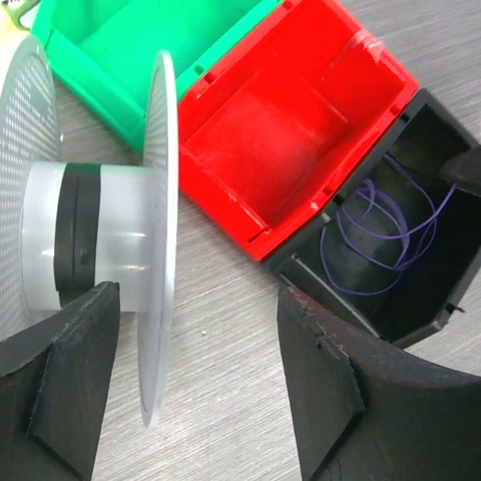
If the camera turned away from the spool seen at column 75, row 220 by mistake, from which edge of the view would the spool seen at column 75, row 220 leave, right or left? Answer: Left
If x were measured rightward from the left edge, which of the spool seen at column 75, row 220 and the image centre would have the higher x, the centre or the object? Answer: The centre
